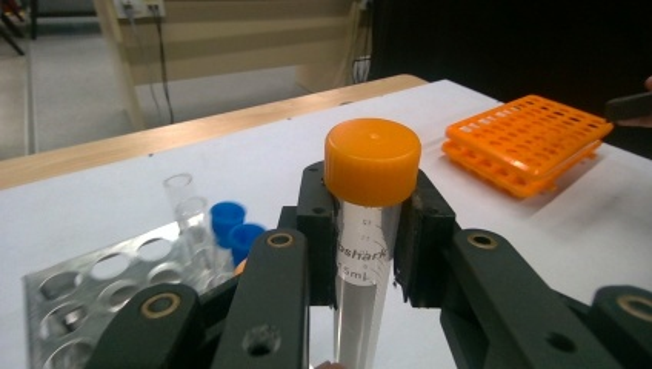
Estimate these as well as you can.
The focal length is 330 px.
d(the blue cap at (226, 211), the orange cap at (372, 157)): 98 mm
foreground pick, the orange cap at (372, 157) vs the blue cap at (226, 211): the orange cap
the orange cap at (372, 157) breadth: 23 mm
